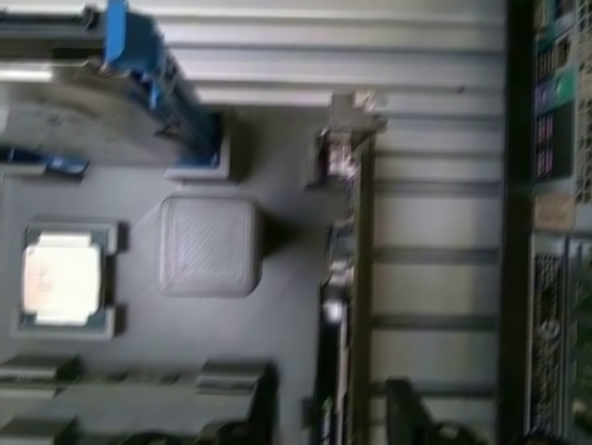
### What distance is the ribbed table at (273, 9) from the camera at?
27.8 centimeters

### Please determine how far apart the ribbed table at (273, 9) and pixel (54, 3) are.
13.2 centimeters

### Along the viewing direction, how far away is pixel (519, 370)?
26.2 centimeters

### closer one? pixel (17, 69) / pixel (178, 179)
pixel (17, 69)

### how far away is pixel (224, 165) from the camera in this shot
23.6 centimeters

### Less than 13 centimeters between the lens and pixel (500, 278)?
no

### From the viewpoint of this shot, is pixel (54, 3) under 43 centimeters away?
yes

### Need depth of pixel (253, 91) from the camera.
27.9 centimeters

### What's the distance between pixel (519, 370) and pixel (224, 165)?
19.4 centimeters

